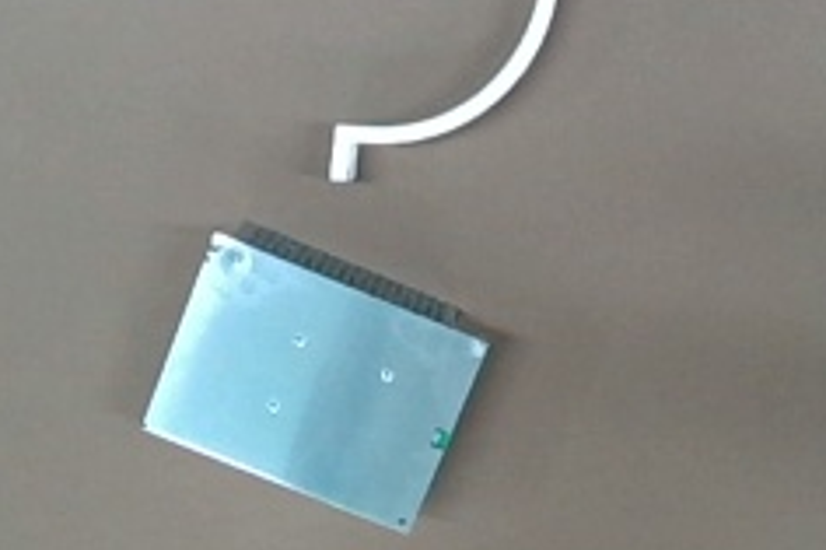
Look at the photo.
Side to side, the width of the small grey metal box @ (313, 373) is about 13 cm.
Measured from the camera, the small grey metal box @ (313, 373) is 60 cm away.
